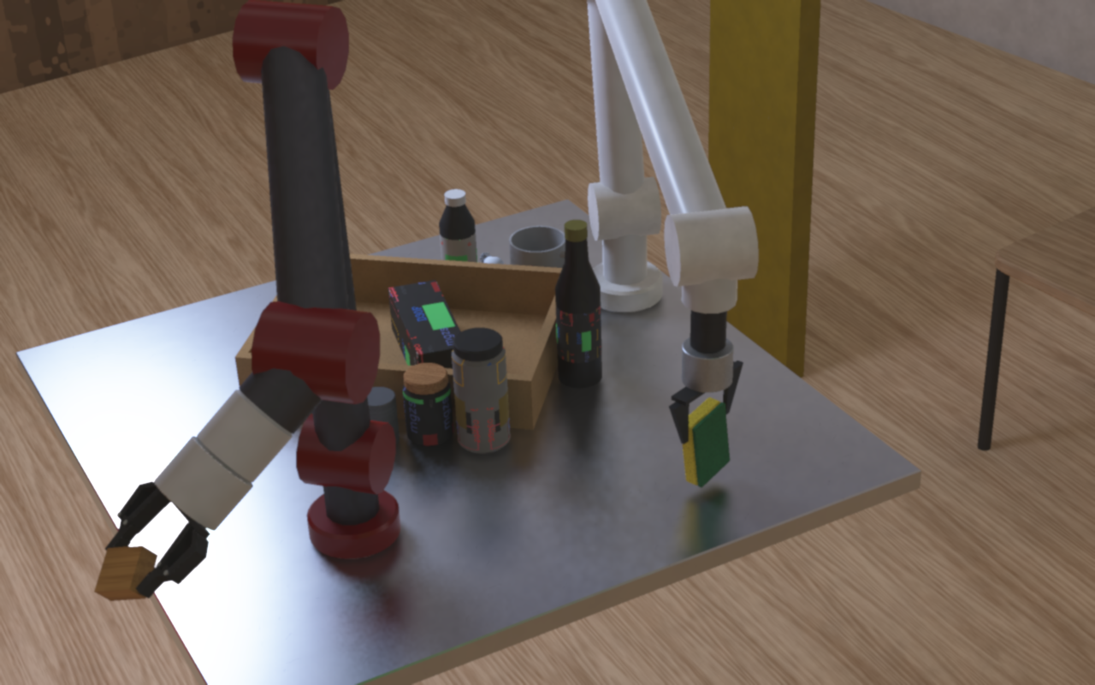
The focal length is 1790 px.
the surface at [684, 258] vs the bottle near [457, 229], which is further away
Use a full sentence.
Of the surface at [684, 258] and the bottle near [457, 229], the one farther from the camera is the bottle near [457, 229].

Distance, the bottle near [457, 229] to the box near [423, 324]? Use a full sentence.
The segment joining the bottle near [457, 229] and the box near [423, 324] has a length of 0.21 m.

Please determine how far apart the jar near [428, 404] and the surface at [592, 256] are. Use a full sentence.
In the real scene, the jar near [428, 404] and the surface at [592, 256] are separated by 0.56 m, point to point.

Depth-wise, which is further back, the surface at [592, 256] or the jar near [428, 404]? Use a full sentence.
Measured from the camera, the farther of the surface at [592, 256] and the jar near [428, 404] is the surface at [592, 256].

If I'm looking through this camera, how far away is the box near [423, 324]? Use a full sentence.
The z-distance from the camera to the box near [423, 324] is 2.42 m.

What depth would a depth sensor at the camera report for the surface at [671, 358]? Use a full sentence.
The image puts the surface at [671, 358] at a depth of 2.46 m.

